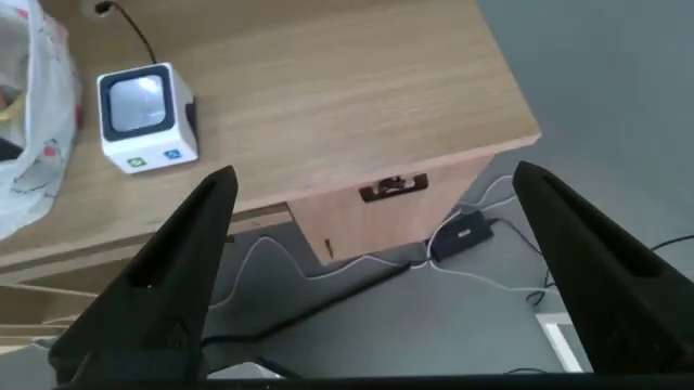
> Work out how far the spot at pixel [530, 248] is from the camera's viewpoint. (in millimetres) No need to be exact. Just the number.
1176
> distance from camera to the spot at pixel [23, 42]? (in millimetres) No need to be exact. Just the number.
487
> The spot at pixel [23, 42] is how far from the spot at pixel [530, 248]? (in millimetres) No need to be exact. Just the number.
1335
